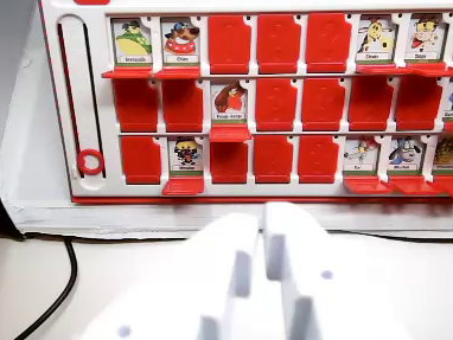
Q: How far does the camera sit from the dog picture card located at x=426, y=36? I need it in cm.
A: ~26.2 cm
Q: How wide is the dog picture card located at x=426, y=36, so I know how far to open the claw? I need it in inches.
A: ~0.9 in
